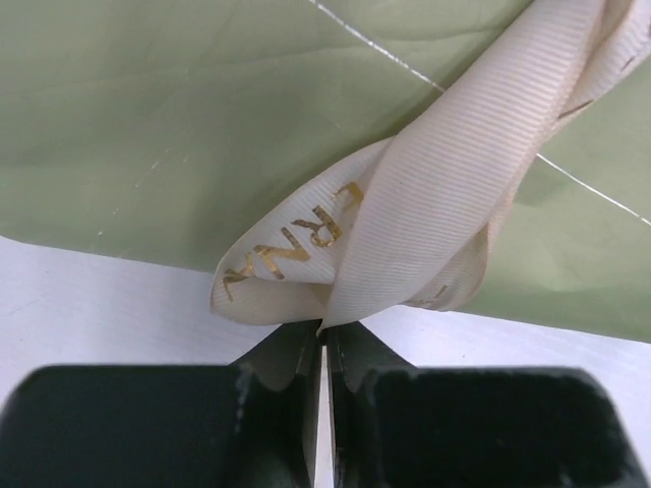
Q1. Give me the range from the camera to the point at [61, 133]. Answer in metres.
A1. The camera is 0.090 meters from the point at [61, 133].

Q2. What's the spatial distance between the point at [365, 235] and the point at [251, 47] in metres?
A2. About 0.043 meters apart.

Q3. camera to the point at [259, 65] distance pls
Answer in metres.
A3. Its depth is about 0.077 meters.

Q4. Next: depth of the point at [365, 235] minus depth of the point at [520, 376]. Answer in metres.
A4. I'd say 0.052 meters.

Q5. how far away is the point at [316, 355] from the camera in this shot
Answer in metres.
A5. Maybe 0.085 meters.

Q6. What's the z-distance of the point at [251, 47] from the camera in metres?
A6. Its depth is about 0.076 meters.

